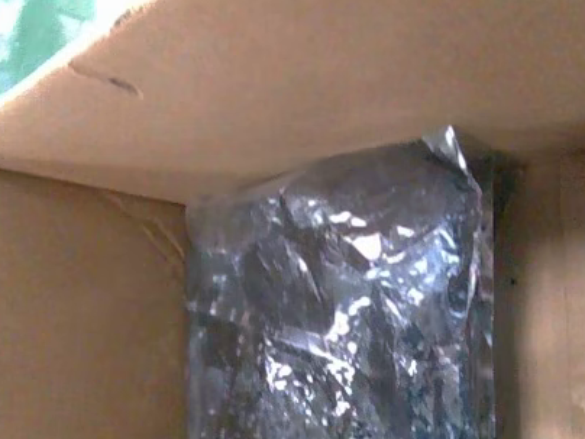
Prompt: What's the depth to the packaging seen at 345,396?
Options: 12.5 centimeters | 21.4 centimeters
Response: 21.4 centimeters

Prompt: What's the depth to the spot at 287,134?
Options: 65.8 centimeters | 20.1 centimeters | 36.4 centimeters
Response: 20.1 centimeters

Prompt: What's the depth to the spot at 574,293?
Options: 28.4 centimeters | 40.3 centimeters | 57.2 centimeters | 20.1 centimeters
Response: 20.1 centimeters

